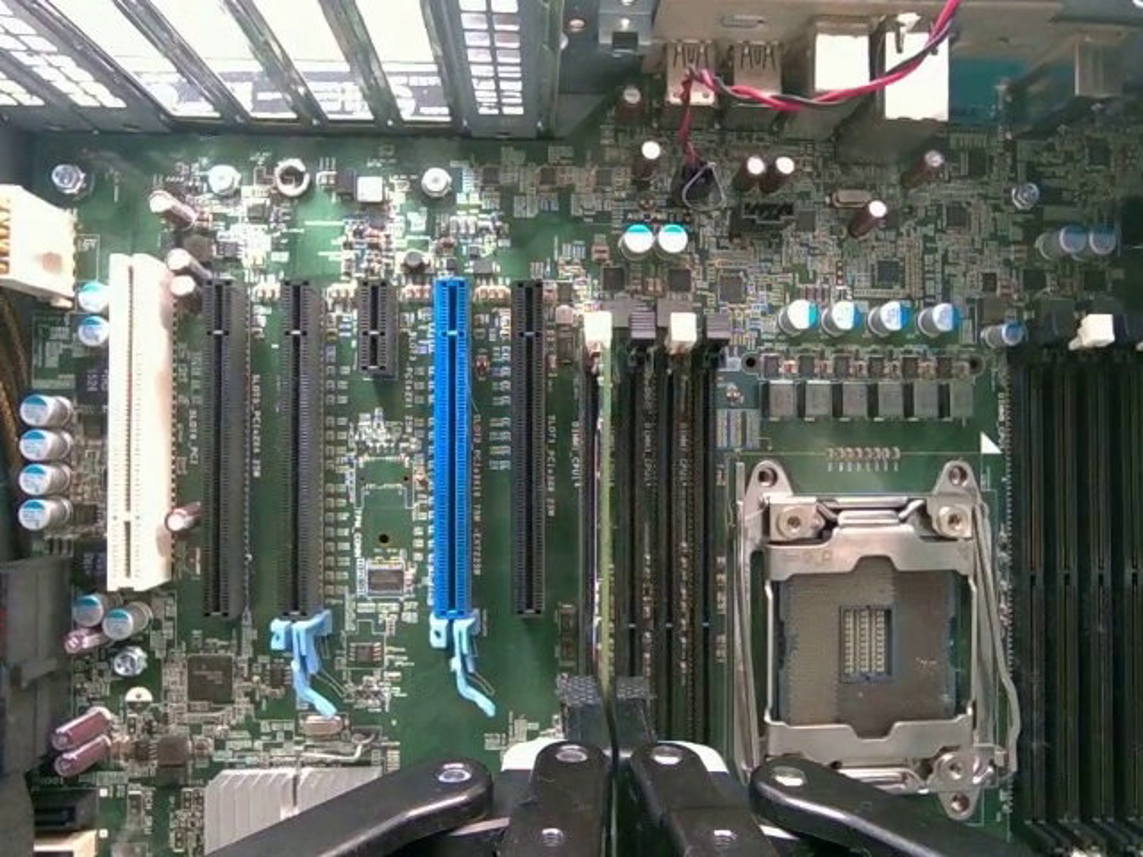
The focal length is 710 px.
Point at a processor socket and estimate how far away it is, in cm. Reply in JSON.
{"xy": [867, 625], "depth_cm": 19.7}
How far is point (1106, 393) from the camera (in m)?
0.203
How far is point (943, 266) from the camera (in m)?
0.203
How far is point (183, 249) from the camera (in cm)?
19.1
